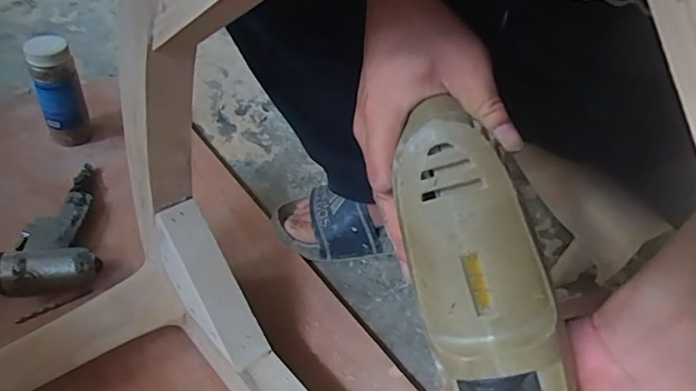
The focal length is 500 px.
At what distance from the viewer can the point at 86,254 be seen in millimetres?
506

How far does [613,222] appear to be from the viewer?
52.7 centimetres

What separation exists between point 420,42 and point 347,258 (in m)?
0.371

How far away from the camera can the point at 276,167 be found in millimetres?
733

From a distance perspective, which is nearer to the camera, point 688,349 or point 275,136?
point 688,349

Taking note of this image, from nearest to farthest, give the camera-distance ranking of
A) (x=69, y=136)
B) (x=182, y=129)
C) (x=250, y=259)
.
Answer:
1. (x=182, y=129)
2. (x=250, y=259)
3. (x=69, y=136)

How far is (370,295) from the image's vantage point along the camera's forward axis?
0.592m

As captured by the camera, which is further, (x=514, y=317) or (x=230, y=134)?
(x=230, y=134)

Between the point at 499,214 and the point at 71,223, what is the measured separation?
0.501 metres

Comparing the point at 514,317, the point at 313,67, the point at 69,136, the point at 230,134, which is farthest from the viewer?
the point at 230,134

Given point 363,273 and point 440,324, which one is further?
point 363,273

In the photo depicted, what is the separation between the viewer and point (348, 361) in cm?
51.0

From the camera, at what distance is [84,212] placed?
56.9cm

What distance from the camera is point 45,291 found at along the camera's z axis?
498mm

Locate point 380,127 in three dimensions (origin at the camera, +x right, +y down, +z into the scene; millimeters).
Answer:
(17, -38, 284)

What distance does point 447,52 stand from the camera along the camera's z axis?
0.940 ft

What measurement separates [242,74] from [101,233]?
16.67 inches

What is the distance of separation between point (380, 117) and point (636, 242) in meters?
0.365

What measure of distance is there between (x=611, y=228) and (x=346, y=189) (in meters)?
0.269

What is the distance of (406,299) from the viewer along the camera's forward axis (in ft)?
1.942

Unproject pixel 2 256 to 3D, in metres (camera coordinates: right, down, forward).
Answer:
(-0.350, 0.061, 0.478)

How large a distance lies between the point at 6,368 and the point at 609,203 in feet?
1.898

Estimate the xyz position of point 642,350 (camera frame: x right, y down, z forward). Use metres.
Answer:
(0.135, 0.072, 0.244)
